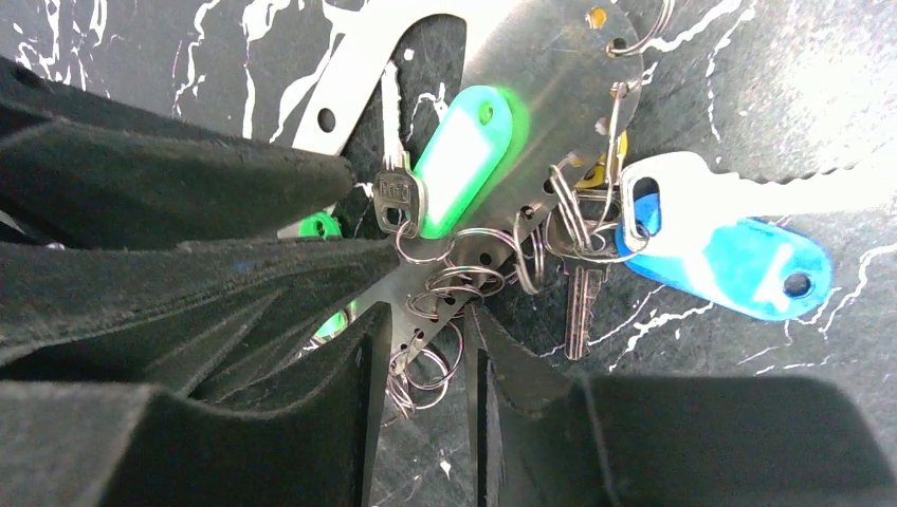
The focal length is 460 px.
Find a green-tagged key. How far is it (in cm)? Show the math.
Position in the image: (465, 150)
Endpoints: (420, 228), (499, 93)
Size in pixels = √((499 − 420)² + (228 − 93)²) = 156 px
True size ≈ 4.5 cm
Depth = focal length × true size ÷ size in pixels = 460 × 4.5 ÷ 156 = 13.3 cm
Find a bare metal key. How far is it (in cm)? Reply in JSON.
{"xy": [587, 275], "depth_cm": 13.0}
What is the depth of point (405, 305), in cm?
15.9
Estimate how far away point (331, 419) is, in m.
0.074
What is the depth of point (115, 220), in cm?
11.4
